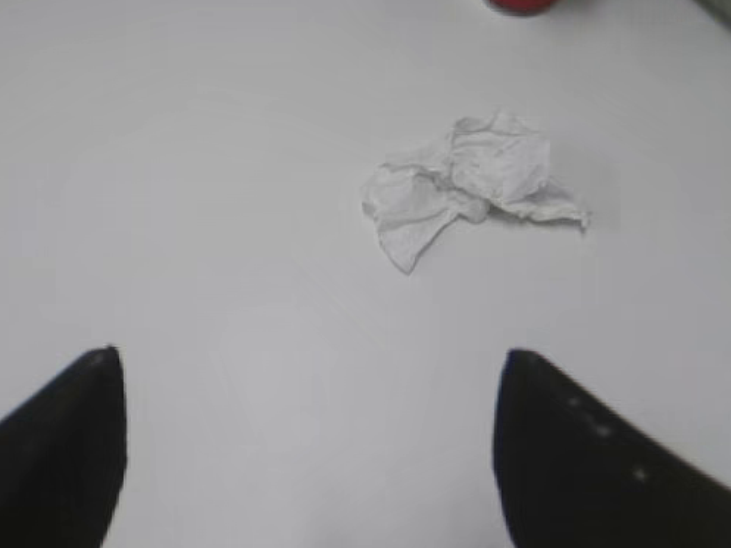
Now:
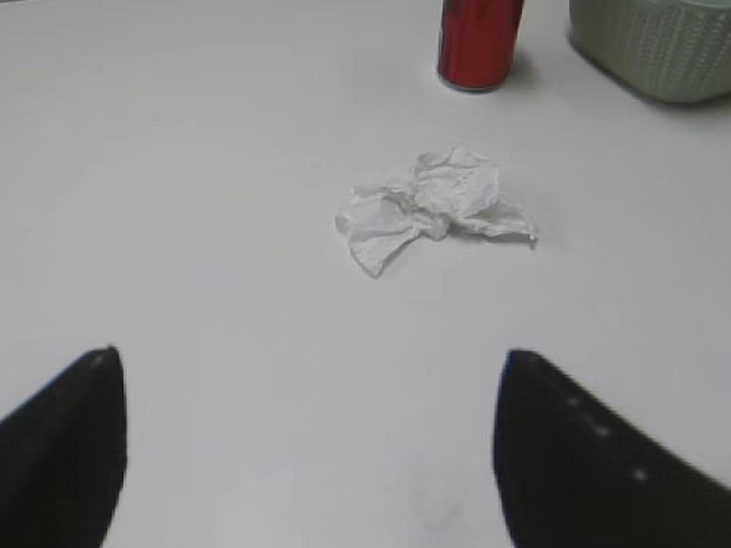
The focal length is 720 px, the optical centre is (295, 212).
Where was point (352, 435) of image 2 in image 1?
[383, 470]
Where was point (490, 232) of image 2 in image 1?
[536, 217]
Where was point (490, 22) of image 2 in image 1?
out of view
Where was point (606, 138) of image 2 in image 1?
[676, 81]
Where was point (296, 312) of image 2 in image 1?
[321, 321]
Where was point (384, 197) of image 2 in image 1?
[417, 174]
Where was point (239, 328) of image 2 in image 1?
[261, 342]
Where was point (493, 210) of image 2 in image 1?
[541, 192]
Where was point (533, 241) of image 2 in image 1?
[584, 228]
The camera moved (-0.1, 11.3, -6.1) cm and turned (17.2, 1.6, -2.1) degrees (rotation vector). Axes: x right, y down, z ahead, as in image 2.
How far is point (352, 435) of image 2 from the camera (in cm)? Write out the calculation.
In image 1: (383, 470)
Lens distortion: small
With the camera's turn undone = (383, 470) rotated by (-17.2, -1.6, 2.1) degrees = (361, 755)
Parallax in y = 755 - 435 = 320 px
Pixels from centre = 755 - 212 = 543 px
Depth = (focal length * move down - pixels from centre * move ahead) / parallax = (720 * 11.3 - 543 * (-6.1)) / 320 = (8136 - (-3312.3)) / 320 = 11448.3 / 320 = 35.8 cm
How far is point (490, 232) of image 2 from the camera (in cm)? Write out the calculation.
In image 1: (536, 217)
Lens distortion: small
With the camera's turn undone = (536, 217) rotated by (-17.2, -1.6, 2.1) degrees = (521, 448)
Parallax in y = 448 - 232 = 216 px
Pixels from centre = 448 - 212 = 236 px
Depth = (focal length * move down - pixels from centre * move ahead) / parallax = (720 * 11.3 - 236 * (-6.1)) / 216 = (8136 - (-1439.6)) / 216 = 9575.6 / 216 = 44.3 cm
